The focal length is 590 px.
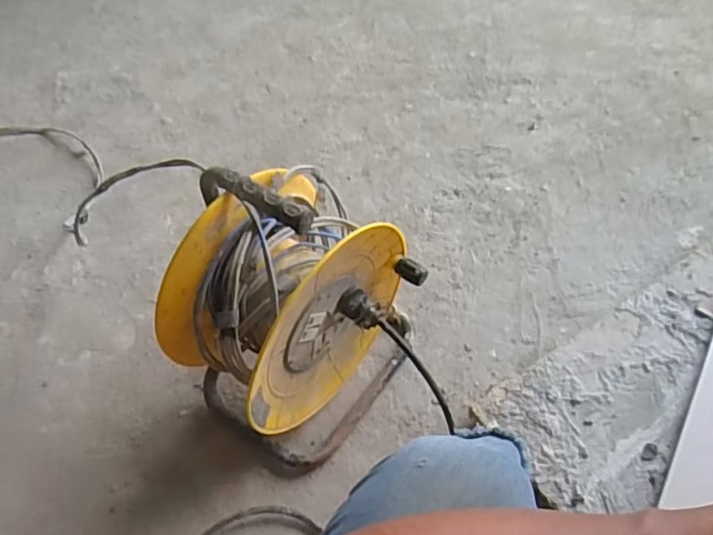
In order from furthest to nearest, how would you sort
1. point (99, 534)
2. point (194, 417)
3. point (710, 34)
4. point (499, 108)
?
point (710, 34) > point (499, 108) > point (194, 417) > point (99, 534)

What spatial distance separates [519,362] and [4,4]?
1.846 m

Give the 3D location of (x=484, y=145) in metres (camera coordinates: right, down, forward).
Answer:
(0.241, -0.231, 1.111)

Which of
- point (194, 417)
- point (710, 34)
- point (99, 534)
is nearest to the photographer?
point (99, 534)

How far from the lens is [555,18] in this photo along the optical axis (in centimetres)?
140.1

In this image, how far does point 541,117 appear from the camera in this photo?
1.151 m

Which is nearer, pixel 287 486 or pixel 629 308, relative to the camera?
pixel 287 486

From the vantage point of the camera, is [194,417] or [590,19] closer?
[194,417]

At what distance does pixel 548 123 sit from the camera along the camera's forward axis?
44.80 inches

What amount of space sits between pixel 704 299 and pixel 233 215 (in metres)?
0.651

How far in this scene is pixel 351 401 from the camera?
805 millimetres

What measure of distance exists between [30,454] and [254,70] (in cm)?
92.4

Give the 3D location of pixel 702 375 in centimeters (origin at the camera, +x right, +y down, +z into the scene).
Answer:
(43.3, 13.5, 73.8)

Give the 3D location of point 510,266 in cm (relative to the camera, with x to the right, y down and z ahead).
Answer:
(24.2, -0.2, 92.7)

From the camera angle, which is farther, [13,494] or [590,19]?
[590,19]

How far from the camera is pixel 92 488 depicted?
2.503 ft

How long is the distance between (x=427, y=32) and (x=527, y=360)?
91.2 cm

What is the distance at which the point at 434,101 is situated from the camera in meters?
1.225

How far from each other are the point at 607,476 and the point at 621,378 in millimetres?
136

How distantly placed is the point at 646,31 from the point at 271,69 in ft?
2.800

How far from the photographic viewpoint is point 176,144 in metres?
1.211

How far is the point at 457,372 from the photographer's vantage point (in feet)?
2.679

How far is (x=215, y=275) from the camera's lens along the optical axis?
0.645m
